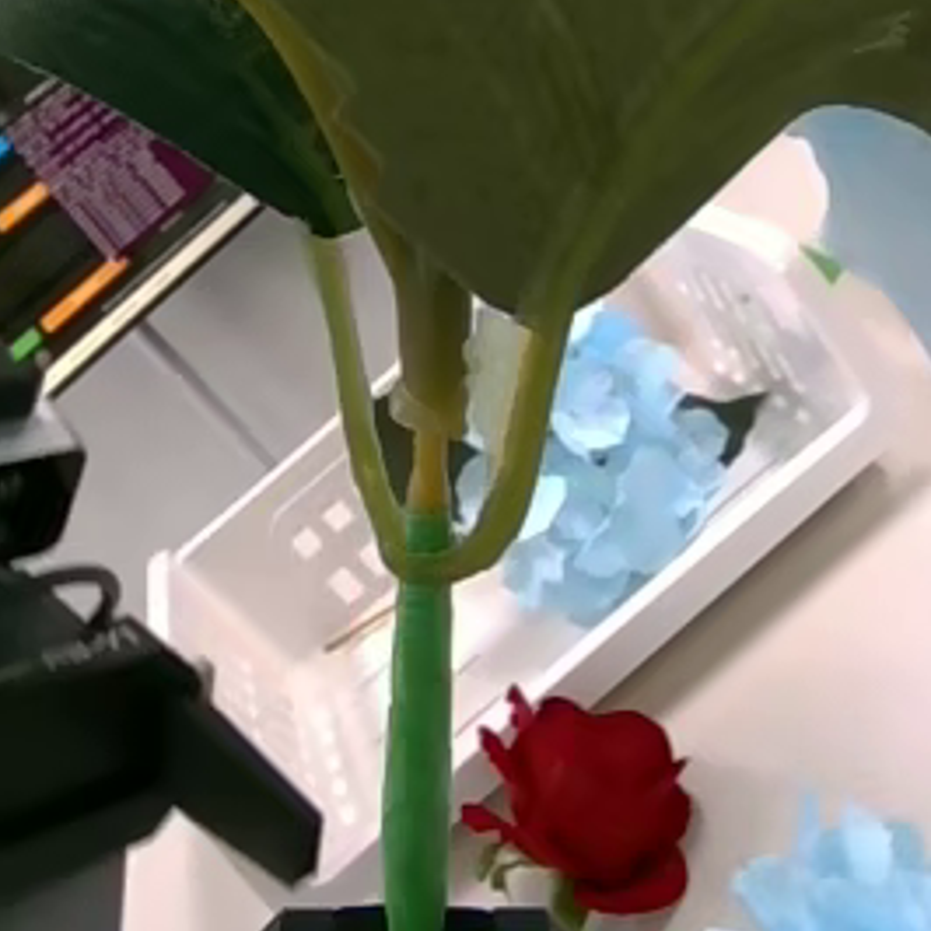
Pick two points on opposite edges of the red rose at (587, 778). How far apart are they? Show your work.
Physical size ≈ 6.3 cm
Edge pixels: (568, 886), (599, 714)
Size in the image = √((599 − 568)² + (886 − 714)²) = 175 px
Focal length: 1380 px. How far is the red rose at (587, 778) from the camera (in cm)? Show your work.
Distance = focal length × physical size / size in the image = 1380 × 6.3 / 175 = 49.7 cm
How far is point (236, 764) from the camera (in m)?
0.382
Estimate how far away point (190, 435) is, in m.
2.353
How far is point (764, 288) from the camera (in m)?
0.643
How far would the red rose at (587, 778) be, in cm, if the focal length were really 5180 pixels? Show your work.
Distance = focal length × physical size / size in the image = 5180 × 6.3 / 175 = 186.5 cm
